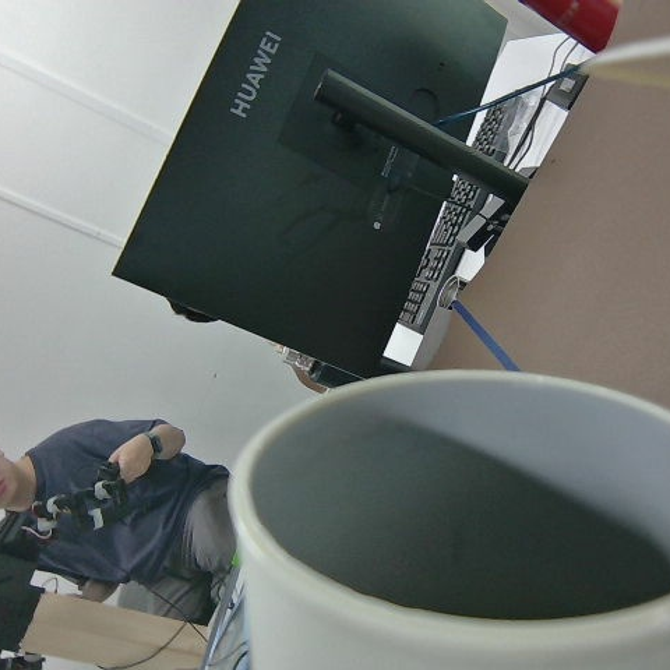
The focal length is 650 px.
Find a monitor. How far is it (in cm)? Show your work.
Position in the image: (320, 182)
Edge pixels: (192, 99), (441, 202)
Size in pixels = √((441 - 192)² + (202 - 99)²) = 269 px
Physical size ≈ 31.2 cm
Distance from the camera = focal length × physical size / size in pixels = 650 × 31.2 / 269 = 75.4 cm
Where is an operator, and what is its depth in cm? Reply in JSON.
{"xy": [138, 524], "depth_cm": 181.4}
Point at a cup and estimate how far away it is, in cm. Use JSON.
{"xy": [503, 532], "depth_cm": 14.4}
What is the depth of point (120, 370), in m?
2.53
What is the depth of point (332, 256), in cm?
76.4
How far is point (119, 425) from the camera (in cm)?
191.1
